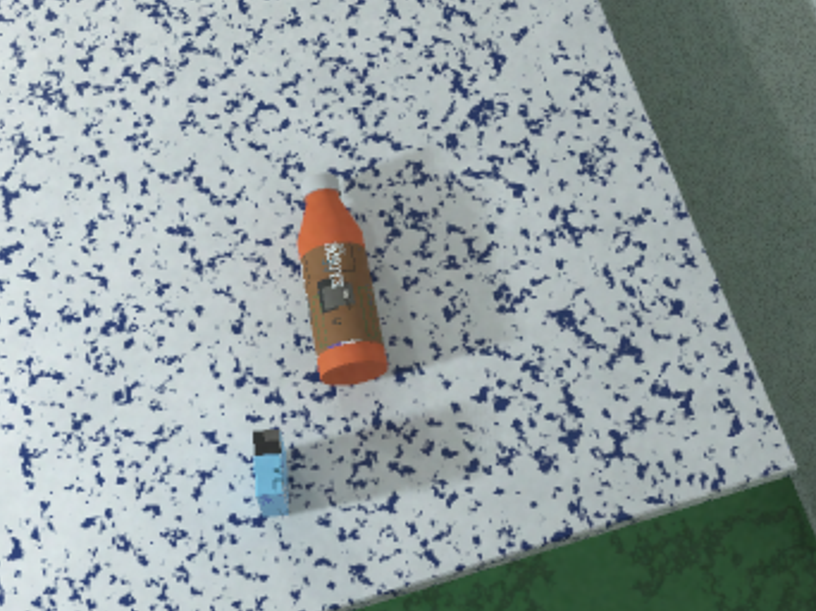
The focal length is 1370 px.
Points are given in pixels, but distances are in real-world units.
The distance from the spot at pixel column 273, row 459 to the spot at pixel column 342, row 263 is 16 centimetres.
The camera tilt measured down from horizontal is 68 deg.
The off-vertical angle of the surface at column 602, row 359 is 90 deg.
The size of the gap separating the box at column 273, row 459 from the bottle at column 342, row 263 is 6 centimetres.
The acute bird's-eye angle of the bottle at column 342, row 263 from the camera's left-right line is 79 deg.
